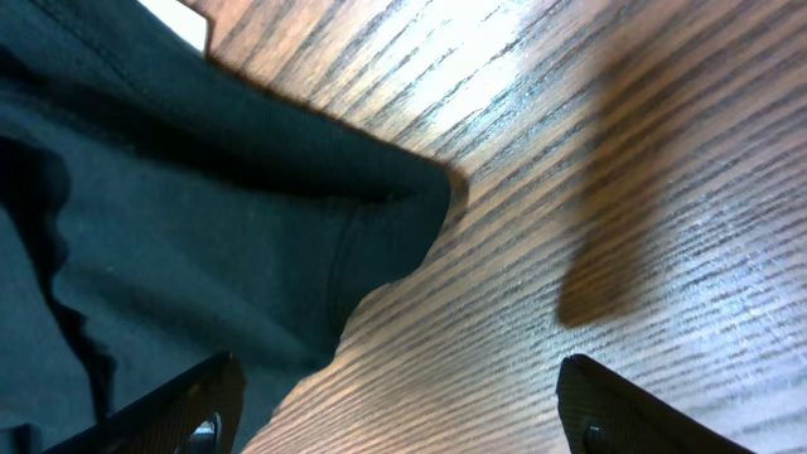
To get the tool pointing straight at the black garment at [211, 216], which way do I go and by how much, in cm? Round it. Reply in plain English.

In the wrist camera view, aligning the jaws with the black garment takes a move of 6cm to the left and 2cm up.

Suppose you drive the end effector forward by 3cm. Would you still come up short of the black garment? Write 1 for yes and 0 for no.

1

